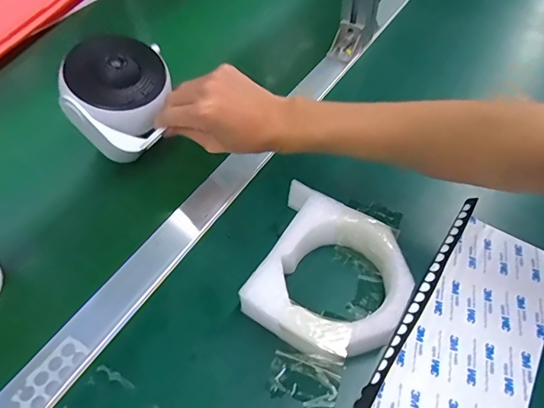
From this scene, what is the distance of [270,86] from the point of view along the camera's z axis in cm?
195.2

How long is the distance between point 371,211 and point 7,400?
349 millimetres

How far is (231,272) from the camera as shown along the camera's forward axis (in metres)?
0.407

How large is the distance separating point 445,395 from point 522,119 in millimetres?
213

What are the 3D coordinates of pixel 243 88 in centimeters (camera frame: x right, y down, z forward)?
(-2.7, -10.8, 40.4)

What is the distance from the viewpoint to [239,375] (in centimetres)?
35.1

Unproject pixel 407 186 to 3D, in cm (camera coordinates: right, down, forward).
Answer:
(15.4, -2.1, 49.9)

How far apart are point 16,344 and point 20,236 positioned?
0.461 m

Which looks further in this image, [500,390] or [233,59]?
[233,59]

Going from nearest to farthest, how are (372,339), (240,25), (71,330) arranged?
(372,339), (71,330), (240,25)

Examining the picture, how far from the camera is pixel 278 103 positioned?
41.2cm

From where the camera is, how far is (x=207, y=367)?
1.160 ft

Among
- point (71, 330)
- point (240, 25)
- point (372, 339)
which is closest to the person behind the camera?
point (372, 339)

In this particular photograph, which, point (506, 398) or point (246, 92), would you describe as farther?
point (246, 92)

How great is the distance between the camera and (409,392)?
13.51 inches

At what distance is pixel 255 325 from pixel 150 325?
8.5cm

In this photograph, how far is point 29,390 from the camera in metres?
0.345

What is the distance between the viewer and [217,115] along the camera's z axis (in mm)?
390

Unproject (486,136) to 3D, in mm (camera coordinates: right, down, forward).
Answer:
(166, -53, 336)

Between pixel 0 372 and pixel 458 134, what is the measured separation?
4.873 ft

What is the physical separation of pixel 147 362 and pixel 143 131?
0.217 m

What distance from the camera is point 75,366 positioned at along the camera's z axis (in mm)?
357

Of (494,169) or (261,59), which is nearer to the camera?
(494,169)
